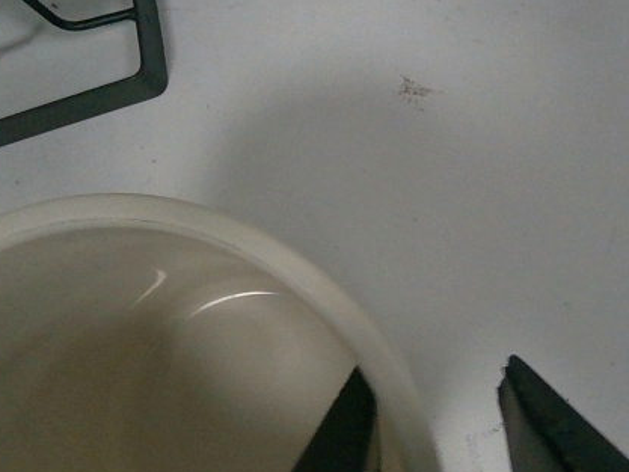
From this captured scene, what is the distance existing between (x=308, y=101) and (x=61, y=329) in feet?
0.317

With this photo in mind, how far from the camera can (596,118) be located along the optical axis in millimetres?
159

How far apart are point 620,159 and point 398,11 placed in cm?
7.8

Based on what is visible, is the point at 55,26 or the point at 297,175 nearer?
the point at 297,175

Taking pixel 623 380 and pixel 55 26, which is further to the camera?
pixel 55 26

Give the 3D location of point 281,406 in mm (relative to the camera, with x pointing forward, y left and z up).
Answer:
(164, 9, -46)

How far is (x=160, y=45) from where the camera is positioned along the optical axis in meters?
0.197

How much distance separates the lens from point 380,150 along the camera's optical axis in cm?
17.5

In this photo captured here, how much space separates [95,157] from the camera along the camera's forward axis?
0.658ft

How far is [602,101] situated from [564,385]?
7.8 cm

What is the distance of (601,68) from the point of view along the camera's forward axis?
161 mm

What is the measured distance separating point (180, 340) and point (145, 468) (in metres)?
0.033

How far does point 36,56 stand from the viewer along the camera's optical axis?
206mm

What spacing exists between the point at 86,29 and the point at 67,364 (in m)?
0.115

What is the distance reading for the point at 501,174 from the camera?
0.537 ft

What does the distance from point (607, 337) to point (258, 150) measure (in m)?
0.112

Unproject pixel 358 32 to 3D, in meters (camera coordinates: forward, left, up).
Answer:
(0.183, -0.014, 0.062)

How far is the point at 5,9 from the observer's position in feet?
0.698

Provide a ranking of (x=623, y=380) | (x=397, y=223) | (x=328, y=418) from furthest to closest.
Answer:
(x=397, y=223), (x=623, y=380), (x=328, y=418)

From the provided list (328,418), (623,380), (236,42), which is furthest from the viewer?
(236,42)

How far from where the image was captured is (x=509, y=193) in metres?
0.162

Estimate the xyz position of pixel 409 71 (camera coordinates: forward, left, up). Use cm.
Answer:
(17.6, -2.8, 4.9)

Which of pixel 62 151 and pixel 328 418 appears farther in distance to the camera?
pixel 62 151
